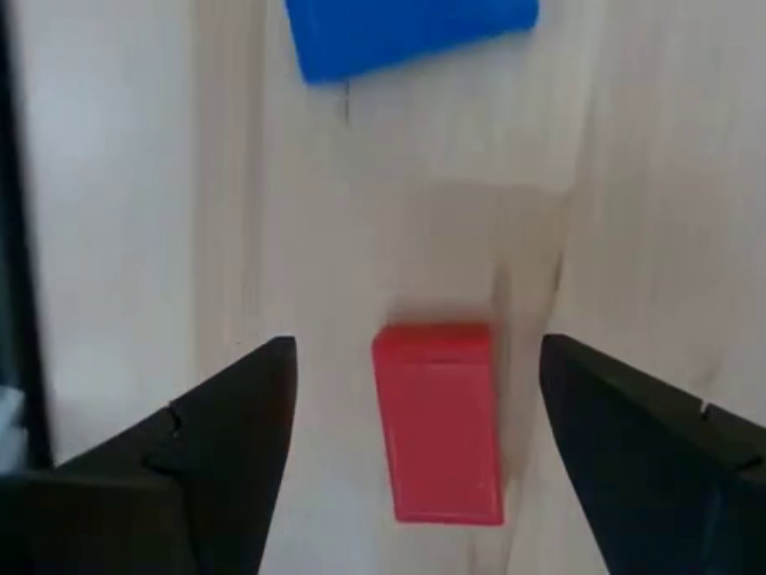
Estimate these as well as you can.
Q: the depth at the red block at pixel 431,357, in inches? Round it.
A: Approximately 6 in.
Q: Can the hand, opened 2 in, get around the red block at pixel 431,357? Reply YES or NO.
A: YES
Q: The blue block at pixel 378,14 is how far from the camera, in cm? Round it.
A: Depth: 14 cm.
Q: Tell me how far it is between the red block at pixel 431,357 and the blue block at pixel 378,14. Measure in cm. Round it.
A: Just about 9 cm.
